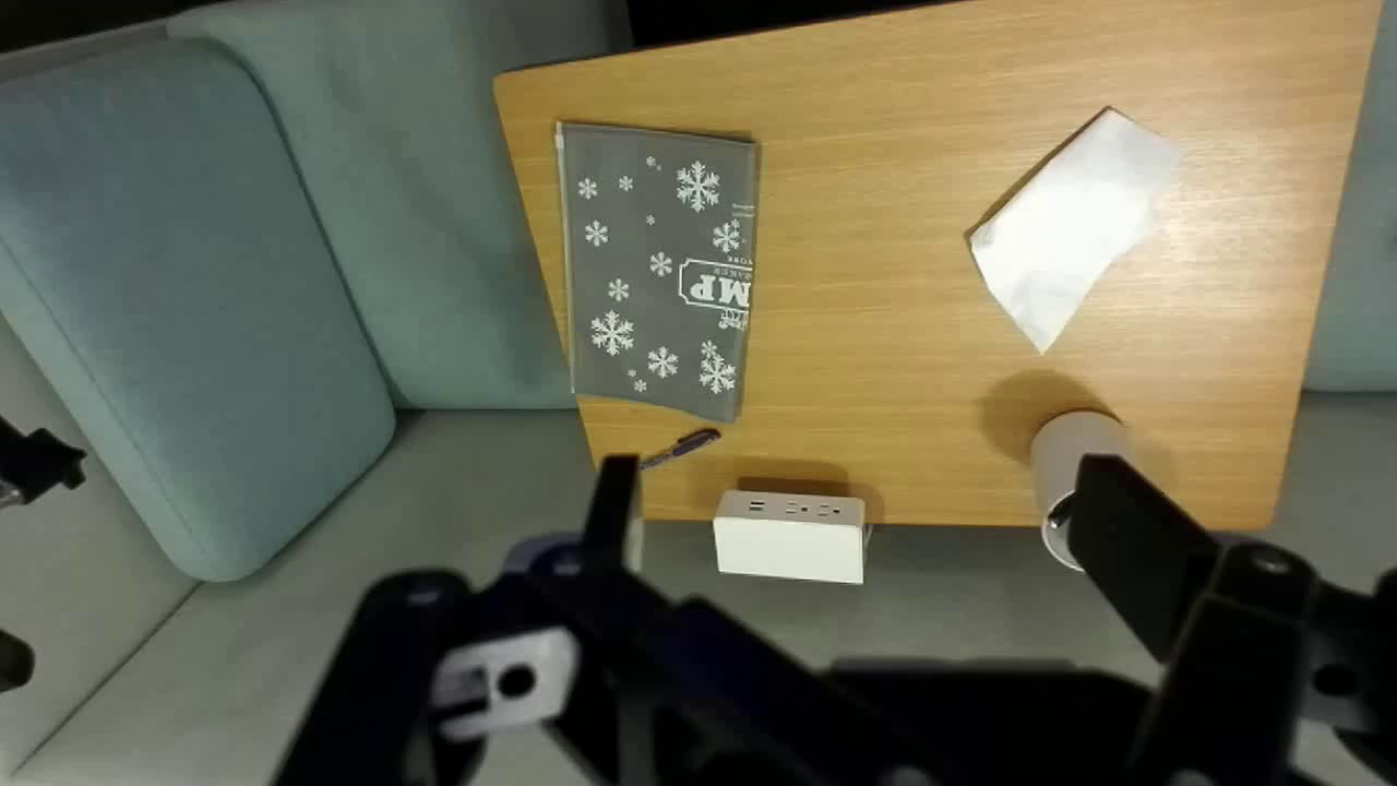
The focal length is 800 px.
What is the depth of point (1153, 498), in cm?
13.5
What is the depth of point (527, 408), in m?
1.163
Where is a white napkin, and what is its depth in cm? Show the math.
Pixel: (1074, 219)
Endpoints: (1029, 181), (1118, 257)
Apparent size = sqrt((1118 - 1029)^2 + (257 - 181)^2) = 117 px
True size ≈ 9.7 cm
Distance from the camera = focal length * true size / apparent size = 800 * 9.7 / 117 = 66.3 cm
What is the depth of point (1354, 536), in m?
0.752
